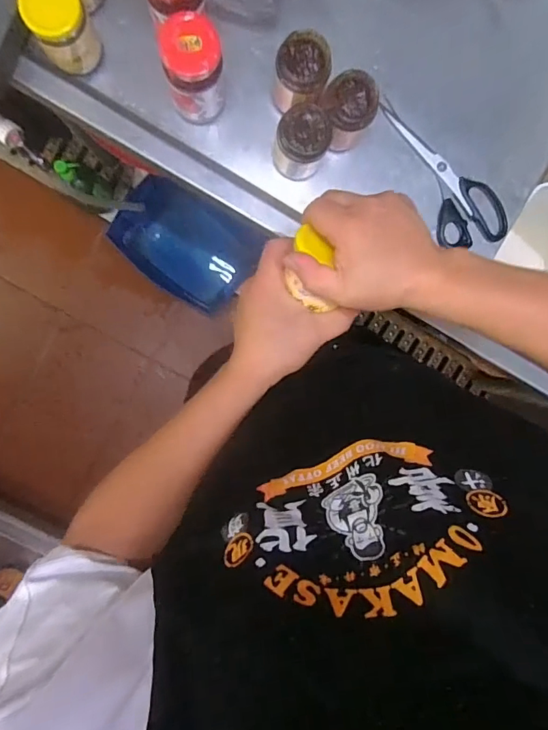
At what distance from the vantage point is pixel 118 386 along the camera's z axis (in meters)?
1.416

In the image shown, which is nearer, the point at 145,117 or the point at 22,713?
the point at 22,713

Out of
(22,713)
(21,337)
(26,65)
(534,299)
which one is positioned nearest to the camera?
(22,713)

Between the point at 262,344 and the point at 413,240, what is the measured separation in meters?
0.153

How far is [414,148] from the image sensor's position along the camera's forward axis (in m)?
0.636

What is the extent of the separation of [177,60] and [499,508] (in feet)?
1.731

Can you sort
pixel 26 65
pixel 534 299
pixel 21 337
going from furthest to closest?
1. pixel 21 337
2. pixel 26 65
3. pixel 534 299

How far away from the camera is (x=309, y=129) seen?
1.785 ft

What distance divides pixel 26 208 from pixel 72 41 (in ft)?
3.835

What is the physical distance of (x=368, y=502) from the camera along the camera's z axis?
27.7 cm

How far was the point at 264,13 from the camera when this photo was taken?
56.2cm

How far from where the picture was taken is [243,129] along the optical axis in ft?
2.068

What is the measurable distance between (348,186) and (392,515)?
1.698ft

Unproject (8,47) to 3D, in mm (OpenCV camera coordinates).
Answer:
(-324, -388, 560)

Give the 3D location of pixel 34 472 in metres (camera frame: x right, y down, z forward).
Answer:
(-0.724, 0.326, 1.385)

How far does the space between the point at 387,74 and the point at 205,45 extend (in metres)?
0.270

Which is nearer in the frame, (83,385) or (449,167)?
(449,167)

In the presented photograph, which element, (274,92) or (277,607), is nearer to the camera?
(277,607)

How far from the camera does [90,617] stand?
27.8 cm

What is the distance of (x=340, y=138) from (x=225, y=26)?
199 millimetres

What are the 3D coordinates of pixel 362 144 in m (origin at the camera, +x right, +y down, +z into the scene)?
(0.124, -0.308, 0.641)

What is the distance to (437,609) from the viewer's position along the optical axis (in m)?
0.219

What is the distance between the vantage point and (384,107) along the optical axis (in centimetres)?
63.2
